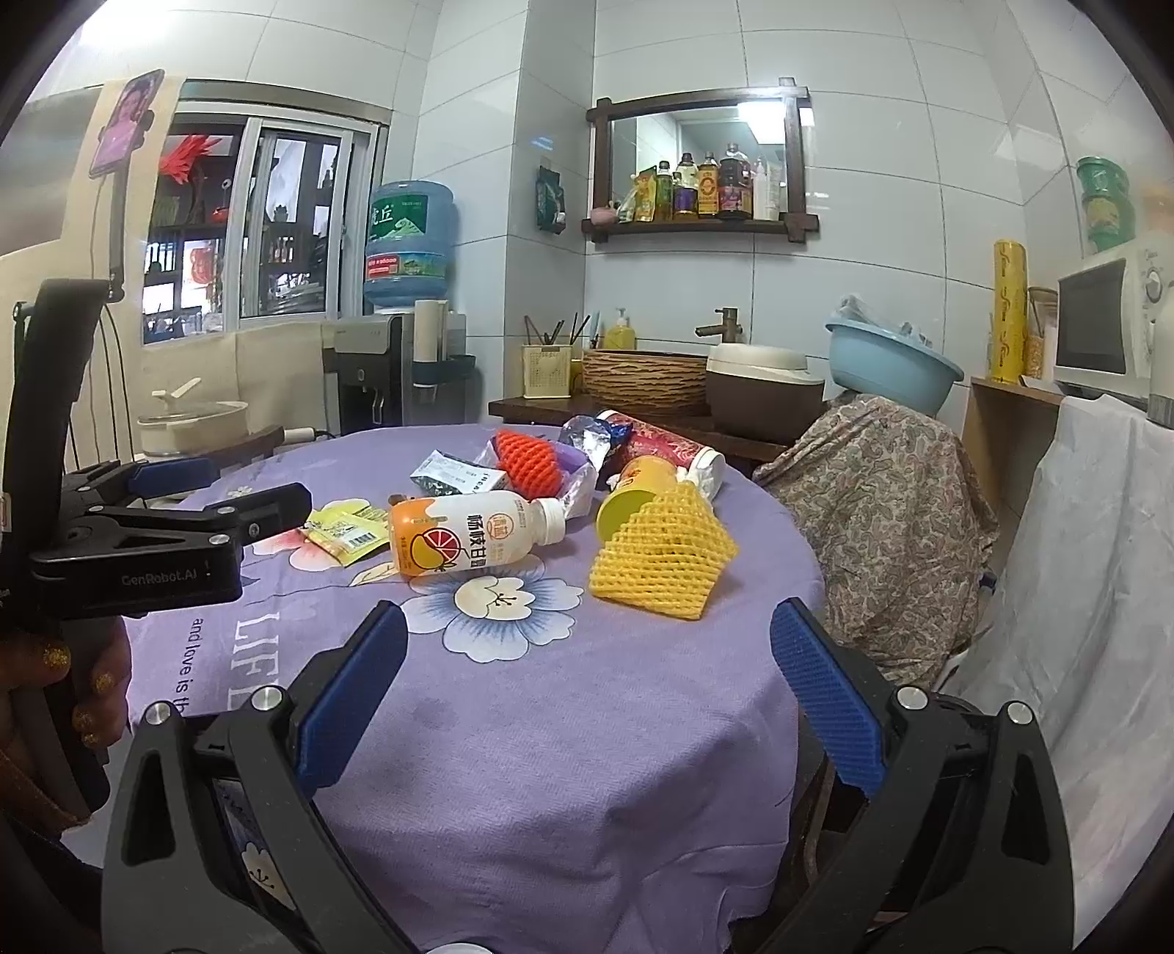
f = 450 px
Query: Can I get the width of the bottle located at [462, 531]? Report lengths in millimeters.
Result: Maybe 58 mm.
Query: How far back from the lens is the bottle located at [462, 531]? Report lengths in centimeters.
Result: 32.7 cm.
